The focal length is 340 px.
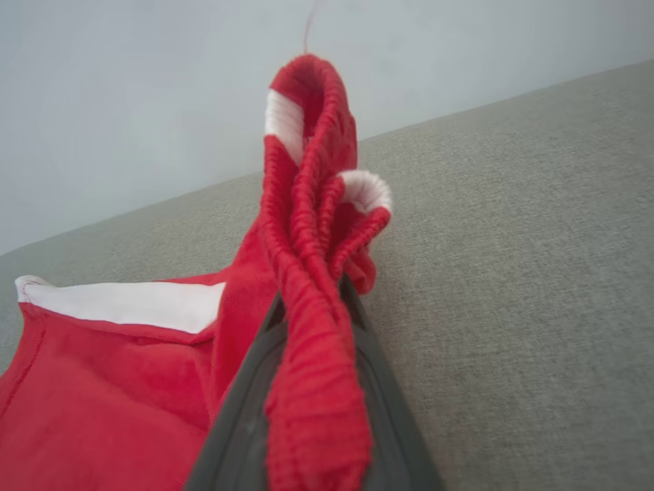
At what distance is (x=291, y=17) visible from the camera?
411mm

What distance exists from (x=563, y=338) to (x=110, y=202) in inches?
26.35

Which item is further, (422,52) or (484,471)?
(422,52)

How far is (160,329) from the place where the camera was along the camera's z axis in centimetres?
18.5

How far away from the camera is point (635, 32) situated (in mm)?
383

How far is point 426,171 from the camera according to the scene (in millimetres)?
243

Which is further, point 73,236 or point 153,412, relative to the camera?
point 73,236

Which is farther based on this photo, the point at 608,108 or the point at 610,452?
the point at 608,108

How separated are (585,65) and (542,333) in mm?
440

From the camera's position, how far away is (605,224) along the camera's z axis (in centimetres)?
16.0

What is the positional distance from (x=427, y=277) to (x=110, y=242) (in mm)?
291

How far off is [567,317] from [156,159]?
567 mm

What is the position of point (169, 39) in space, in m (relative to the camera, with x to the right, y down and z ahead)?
(-0.197, -0.257, 0.434)

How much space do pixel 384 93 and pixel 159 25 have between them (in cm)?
29.1

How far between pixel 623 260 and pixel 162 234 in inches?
12.34

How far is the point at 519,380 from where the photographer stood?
0.402ft

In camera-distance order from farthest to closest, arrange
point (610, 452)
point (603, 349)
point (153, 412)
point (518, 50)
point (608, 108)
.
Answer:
point (518, 50) → point (608, 108) → point (153, 412) → point (603, 349) → point (610, 452)

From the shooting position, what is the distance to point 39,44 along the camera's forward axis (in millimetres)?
442

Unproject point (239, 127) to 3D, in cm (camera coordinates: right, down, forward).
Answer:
(-12.6, -17.0, 49.7)

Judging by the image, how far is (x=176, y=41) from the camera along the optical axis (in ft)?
1.425

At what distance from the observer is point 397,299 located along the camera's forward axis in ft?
0.545

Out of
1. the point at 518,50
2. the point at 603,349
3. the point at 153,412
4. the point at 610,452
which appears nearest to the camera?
the point at 610,452

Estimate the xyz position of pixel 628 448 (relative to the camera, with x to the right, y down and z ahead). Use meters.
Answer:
(0.097, 0.065, 0.098)
